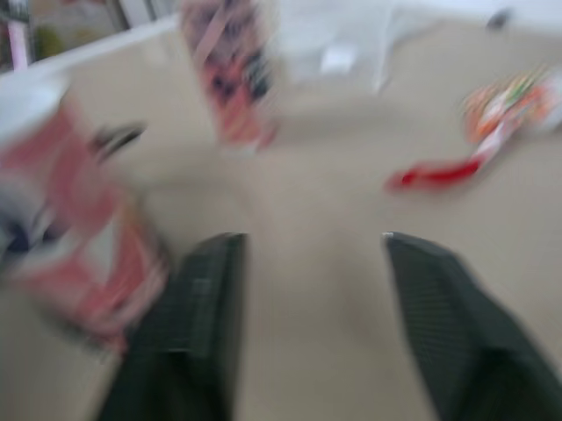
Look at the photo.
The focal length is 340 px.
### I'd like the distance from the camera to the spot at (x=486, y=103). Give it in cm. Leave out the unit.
32.8

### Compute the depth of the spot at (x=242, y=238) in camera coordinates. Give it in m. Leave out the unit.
0.094

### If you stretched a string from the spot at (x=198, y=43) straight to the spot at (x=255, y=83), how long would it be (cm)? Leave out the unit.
5.9

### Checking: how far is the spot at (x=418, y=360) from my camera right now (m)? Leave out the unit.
0.079

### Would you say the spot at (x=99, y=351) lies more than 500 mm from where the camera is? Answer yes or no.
No.

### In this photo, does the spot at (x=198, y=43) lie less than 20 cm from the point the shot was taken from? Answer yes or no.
No.

